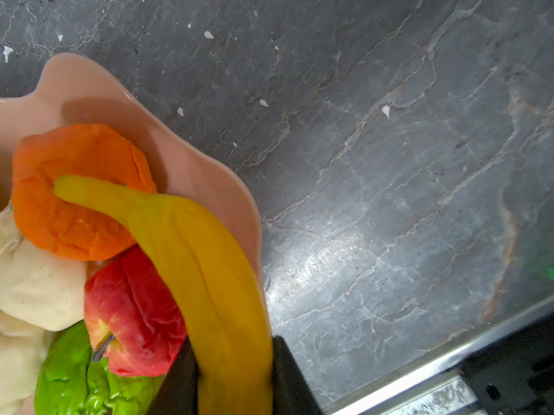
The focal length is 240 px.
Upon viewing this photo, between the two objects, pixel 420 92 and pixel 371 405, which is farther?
pixel 371 405

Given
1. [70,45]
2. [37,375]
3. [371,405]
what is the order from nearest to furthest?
[37,375] → [70,45] → [371,405]

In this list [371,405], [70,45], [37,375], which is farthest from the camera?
[371,405]

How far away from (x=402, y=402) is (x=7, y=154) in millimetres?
319

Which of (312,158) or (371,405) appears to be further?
(371,405)

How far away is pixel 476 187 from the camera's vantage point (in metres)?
0.18

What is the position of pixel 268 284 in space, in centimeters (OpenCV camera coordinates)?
(-0.8, 5.5, 18.7)

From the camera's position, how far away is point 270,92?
0.552 ft

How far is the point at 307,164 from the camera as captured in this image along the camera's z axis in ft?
0.58

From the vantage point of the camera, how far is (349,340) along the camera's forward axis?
0.20 meters

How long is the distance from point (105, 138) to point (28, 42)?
0.460ft

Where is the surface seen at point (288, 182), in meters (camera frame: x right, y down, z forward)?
(0.006, -0.017, 0.177)

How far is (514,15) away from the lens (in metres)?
0.17

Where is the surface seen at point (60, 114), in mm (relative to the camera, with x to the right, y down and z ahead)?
(-120, -49, 118)

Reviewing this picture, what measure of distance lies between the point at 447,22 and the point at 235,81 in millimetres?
132

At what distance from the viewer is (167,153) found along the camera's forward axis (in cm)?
12.4

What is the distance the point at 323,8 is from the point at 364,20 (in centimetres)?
2.6

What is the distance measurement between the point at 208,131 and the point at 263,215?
0.227 ft

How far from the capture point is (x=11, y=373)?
0.378ft

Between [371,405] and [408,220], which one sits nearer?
[408,220]

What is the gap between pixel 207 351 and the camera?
0.233ft

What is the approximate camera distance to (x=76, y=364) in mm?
119

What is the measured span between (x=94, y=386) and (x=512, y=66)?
0.968ft
